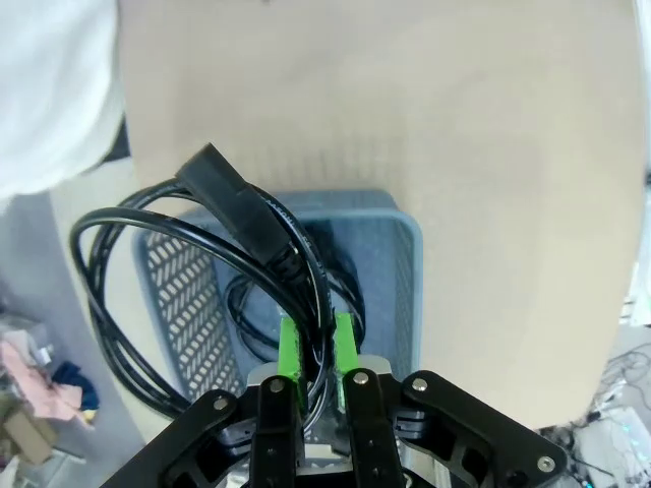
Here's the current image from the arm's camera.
The scene depth at pixel (303,284) is 139 mm.
Pixel (360,68) sits 319 mm from the camera.
The z-distance from the camera to pixel (59,162) is 341 mm.
Pixel (328,142) lies at a distance from pixel (360,68) of about 80 mm.
The scene depth at pixel (614,383) is 1401 mm.
In camera coordinates, pixel (596,203) has a depth of 334 mm.
